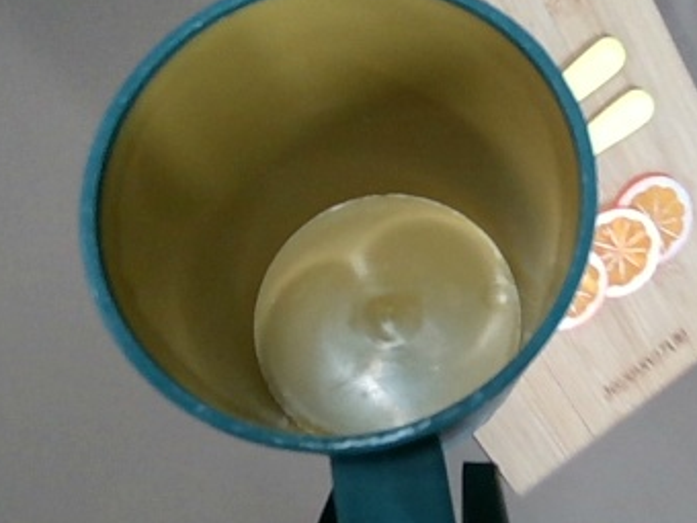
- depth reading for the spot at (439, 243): 16.5 centimeters
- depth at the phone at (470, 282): not in this picture
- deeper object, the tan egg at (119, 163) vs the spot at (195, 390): not in this picture
